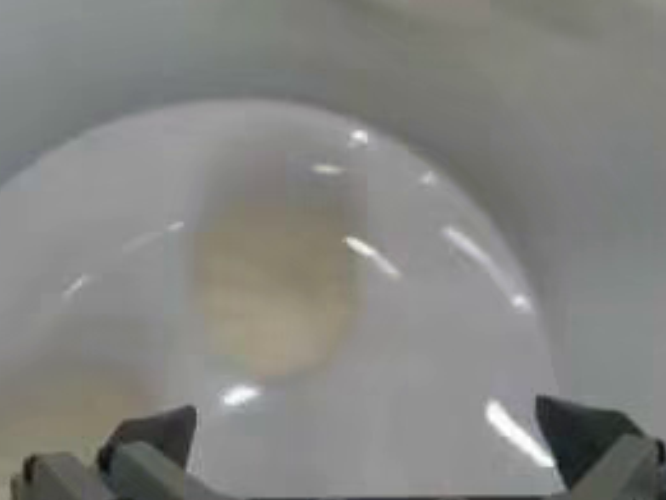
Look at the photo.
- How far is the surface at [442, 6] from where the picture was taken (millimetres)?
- around 411 millimetres
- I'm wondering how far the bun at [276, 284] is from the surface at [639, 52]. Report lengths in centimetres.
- around 24.1 centimetres
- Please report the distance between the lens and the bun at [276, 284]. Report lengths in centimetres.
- around 39.1 centimetres
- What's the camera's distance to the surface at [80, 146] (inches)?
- around 13.5 inches
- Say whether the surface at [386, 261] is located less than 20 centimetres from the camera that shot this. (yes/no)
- no
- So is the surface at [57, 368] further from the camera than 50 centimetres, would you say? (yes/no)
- no
